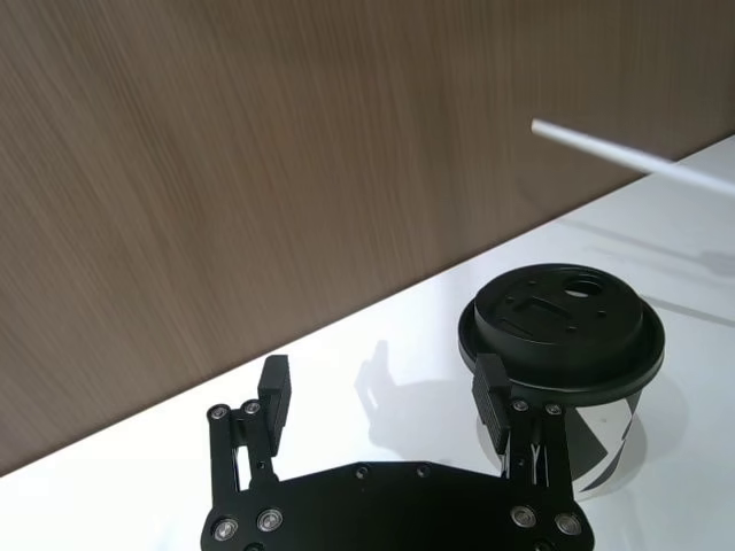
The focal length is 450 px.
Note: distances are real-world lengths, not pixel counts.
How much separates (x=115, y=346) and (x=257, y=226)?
0.460ft

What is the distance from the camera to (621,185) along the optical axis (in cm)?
53.8

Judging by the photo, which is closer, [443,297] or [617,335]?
[617,335]

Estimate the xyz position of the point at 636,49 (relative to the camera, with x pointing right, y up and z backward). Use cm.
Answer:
(27.9, 23.5, -46.1)

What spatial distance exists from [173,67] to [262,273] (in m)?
0.161

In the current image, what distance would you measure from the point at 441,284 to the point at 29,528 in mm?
360

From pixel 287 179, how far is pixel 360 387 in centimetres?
16.9

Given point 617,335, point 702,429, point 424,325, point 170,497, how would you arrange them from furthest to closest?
point 424,325, point 170,497, point 702,429, point 617,335

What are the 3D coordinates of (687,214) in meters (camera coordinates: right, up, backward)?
(0.325, 0.064, -0.453)

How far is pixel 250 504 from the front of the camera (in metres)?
0.113

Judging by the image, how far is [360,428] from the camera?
1.003ft

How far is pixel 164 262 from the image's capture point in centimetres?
33.3

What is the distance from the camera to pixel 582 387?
180mm

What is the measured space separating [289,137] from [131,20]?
120mm

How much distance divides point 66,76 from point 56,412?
0.240 m

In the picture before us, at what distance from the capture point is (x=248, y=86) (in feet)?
1.029

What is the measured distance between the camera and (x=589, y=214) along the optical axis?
0.490m

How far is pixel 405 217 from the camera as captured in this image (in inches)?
16.31

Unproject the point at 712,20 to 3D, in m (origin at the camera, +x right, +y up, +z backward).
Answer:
(0.378, 0.282, -0.491)

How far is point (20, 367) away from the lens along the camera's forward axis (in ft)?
1.037

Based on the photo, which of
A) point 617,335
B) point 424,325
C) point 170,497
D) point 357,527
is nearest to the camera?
point 357,527

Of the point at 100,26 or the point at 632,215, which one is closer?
the point at 100,26

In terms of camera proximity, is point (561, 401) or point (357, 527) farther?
point (561, 401)
